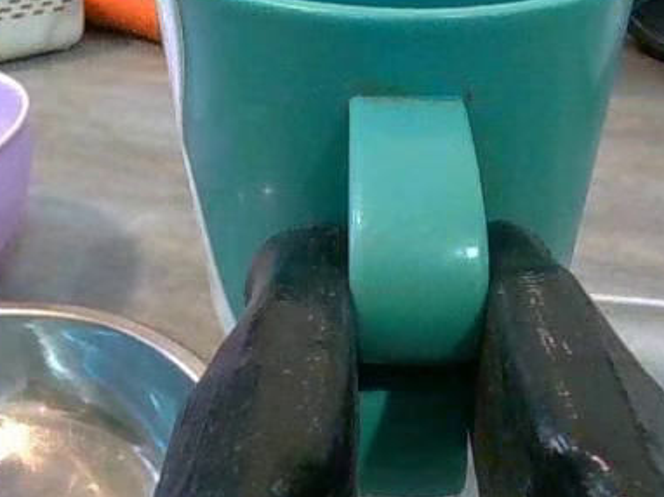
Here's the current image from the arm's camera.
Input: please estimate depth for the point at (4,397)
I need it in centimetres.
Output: It's roughly 19.4 cm from the lens.
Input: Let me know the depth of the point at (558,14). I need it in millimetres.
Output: Looks like 90 mm.
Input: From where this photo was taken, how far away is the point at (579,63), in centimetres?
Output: Roughly 9.9 cm.
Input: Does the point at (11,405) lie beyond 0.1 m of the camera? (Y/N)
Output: Y
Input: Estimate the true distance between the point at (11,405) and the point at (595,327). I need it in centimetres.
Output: I'd say 17.0 cm.
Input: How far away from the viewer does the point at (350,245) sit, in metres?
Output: It's roughly 0.075 m from the lens.
